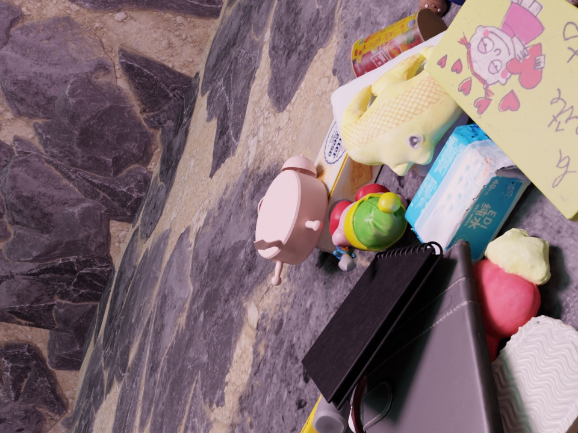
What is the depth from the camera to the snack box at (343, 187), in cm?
82.1
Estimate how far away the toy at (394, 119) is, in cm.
61.8
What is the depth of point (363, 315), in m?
0.575
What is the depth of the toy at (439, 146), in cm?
64.2
